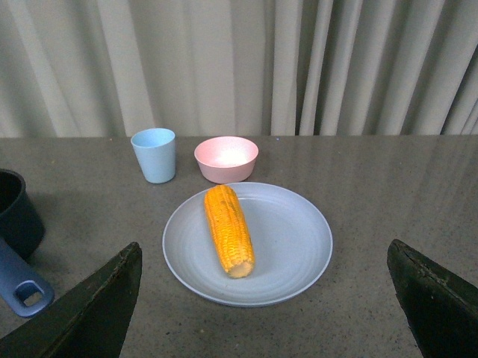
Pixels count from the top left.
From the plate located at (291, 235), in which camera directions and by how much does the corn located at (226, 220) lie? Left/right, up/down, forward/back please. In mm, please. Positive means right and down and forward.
[-90, -26, -38]

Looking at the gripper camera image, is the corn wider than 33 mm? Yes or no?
yes

